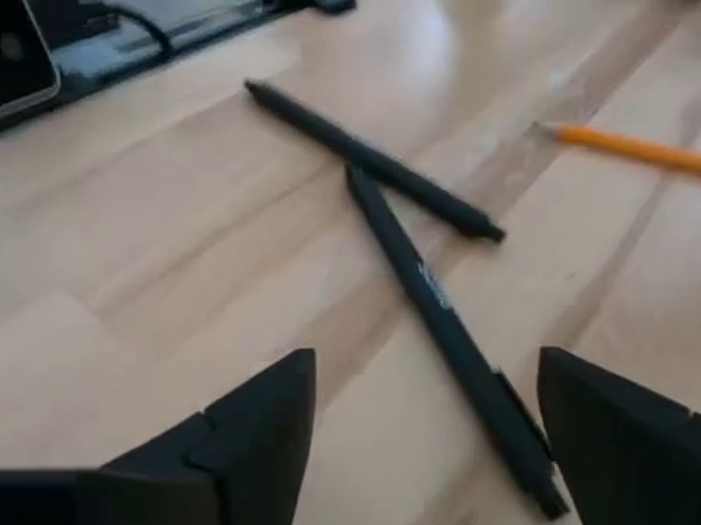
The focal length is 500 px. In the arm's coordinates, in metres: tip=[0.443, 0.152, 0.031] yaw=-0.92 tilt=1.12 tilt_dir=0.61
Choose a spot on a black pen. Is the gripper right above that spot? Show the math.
Black pen: at (514, 433)
Where the gripper would land: (405, 443)
Gap right in the picture ~ 0.030 m
Gap up in the picture ~ 0.002 m
Picture right, in the arm's axes = (cos(yaw), sin(yaw)) = (cos(-0.92), sin(-0.92)) = (0.606, -0.796)
Picture up, in the arm's axes = (-sin(yaw), cos(yaw)) = (0.796, 0.606)
Move = gap right * picture right + gap up * picture up = 0.030 * (0.606, -0.796) + 0.002 * (0.796, 0.606) = (0.020, -0.023) m
Goal = tip + move = (0.443, 0.152) + (0.020, -0.023) = (0.463, 0.129) m
Distance to move = sqrt(0.020**2 + (-0.023)**2) = 0.030 m
Lined up (within 0.02 m)? 0.030 >= 0.02, so no
